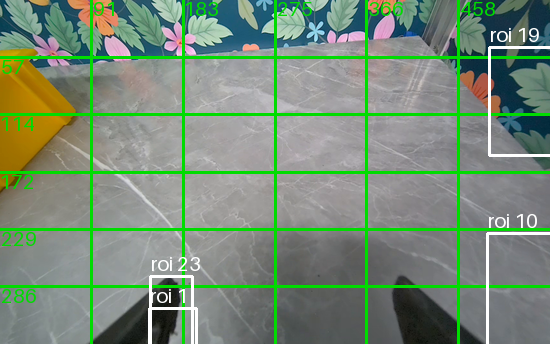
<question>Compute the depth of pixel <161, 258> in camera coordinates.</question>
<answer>Roughly 179 mm.</answer>
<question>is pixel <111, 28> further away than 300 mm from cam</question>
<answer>Yes.</answer>
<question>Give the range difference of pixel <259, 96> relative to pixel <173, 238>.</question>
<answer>Roughly 107 mm.</answer>
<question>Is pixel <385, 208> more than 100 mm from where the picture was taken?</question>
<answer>Yes.</answer>
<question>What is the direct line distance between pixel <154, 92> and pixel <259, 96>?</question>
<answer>Roughly 165 mm.</answer>
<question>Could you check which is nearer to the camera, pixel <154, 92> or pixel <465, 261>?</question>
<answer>Pixel <465, 261>.</answer>
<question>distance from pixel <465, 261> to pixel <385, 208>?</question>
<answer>Roughly 61 mm.</answer>
